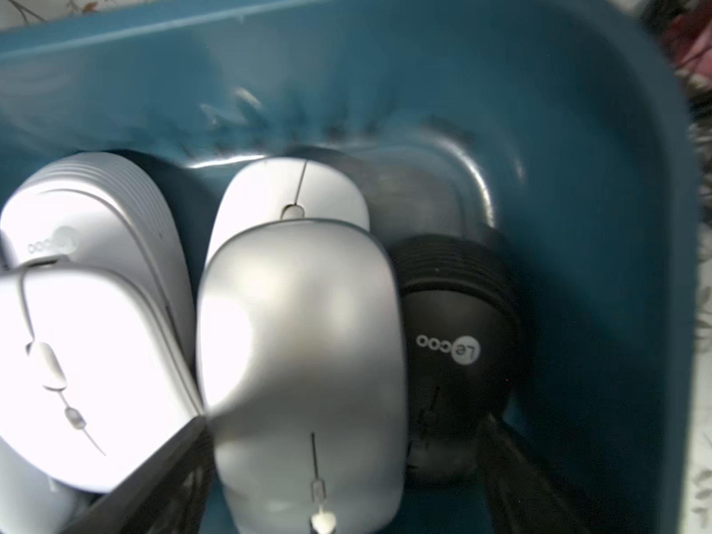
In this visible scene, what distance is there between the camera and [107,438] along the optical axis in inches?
4.34

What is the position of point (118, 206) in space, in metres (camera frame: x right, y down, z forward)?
(-0.087, -0.021, 0.107)

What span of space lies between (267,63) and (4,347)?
12.5 centimetres

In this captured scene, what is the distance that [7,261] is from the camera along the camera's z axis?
11.0cm

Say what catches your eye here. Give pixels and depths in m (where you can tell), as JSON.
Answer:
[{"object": "silver mouse", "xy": [305, 346], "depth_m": 0.081}, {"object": "black mouse", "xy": [453, 346], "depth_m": 0.103}, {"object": "storage box", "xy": [583, 185]}]

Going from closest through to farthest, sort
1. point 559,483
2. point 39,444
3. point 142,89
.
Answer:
1. point 559,483
2. point 142,89
3. point 39,444

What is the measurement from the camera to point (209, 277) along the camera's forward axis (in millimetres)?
82

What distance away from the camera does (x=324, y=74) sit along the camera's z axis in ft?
0.287

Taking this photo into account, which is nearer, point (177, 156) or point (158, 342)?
point (158, 342)

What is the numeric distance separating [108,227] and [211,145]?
0.048m

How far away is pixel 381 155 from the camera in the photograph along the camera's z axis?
5.02 inches

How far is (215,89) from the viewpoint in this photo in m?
0.091

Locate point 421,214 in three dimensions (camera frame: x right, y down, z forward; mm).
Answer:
(28, -22, 130)

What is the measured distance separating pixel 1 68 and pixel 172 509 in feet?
0.377

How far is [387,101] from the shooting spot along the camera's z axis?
0.336 ft

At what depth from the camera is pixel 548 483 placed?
67 millimetres

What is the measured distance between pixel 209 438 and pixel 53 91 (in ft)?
0.350

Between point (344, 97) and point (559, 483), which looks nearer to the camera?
point (559, 483)
